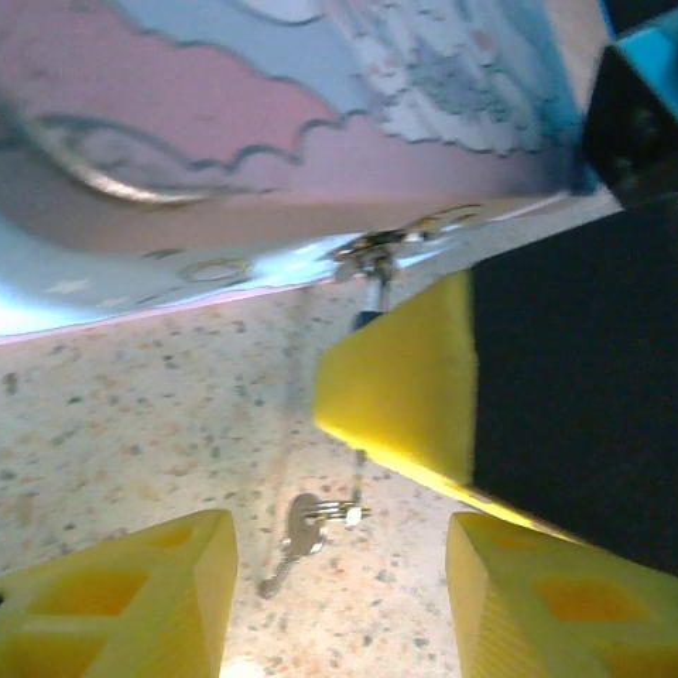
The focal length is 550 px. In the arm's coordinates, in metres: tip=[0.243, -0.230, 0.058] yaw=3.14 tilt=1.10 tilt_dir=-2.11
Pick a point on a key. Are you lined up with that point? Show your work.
Key: pixel (307, 537)
Where the gripper would land if it went straight down: (189, 545)
Gap right in the image ≈ 0.035 m
Gap up in the image ≈ 0.003 m
Image right, in the arm's axes = (cos(yaw), sin(yaw)) = (cos(3.14), sin(3.14)) = (-1.000, 0.002)
Image up, in the arm's axes = (-sin(yaw), cos(yaw)) = (-0.002, -1.000)
Move = gap right · image right + gap up · image up = 0.035 · (-1.000, 0.002) + 0.003 · (-0.002, -1.000) = (-0.035, -0.003) m
Goal = tip + move = (0.243, -0.230) + (-0.035, -0.003) = (0.208, -0.233) m
Distance to move = √((-0.035)² + (-0.003)²) = 0.035 m
Lined up (within 0.02 m)? 0.035 ≥ 0.02, so no
